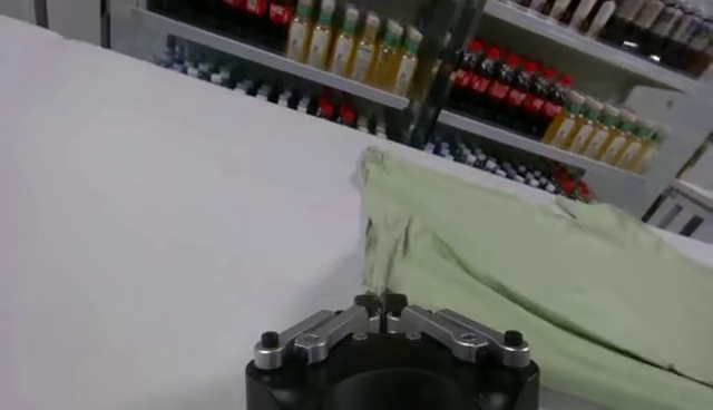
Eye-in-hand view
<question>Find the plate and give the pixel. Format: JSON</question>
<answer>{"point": null}</answer>
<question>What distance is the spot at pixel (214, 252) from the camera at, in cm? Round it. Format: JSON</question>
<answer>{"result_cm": 28}</answer>
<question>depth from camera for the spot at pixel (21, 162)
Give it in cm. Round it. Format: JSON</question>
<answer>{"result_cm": 30}</answer>
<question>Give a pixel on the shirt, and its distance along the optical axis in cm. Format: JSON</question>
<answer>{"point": [535, 269], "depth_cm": 39}</answer>
